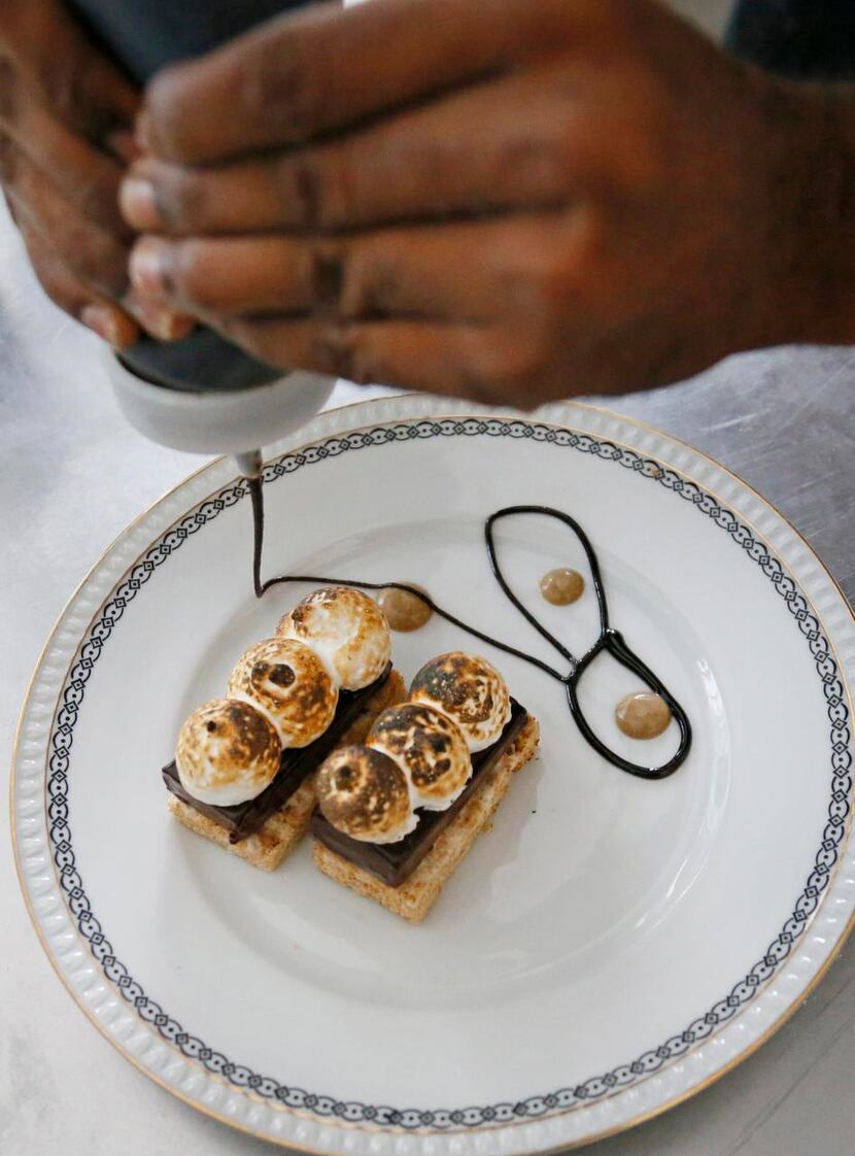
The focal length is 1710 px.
**Could a parallel gripper set to 2cm close around the s'more dessert near (283, 725)? Return a boolean.**
false

**Range to the toasted marshmallow near (286, 689)? Tell me briefly.**
Roughly 47.2cm.

**How wide is the toasted marshmallow near (286, 689), so I know how far to open the claw? Tell me briefly.**
I'd say 3.1cm.

**How far into the scene is the s'more dessert near (283, 725), counting from the camera? Tell me briefly.**
It's about 47.1cm away.

**Find the depth of the rectangular graham cracker near (298, 802). Tell me briefly.**
It's roughly 48.2cm from the lens.

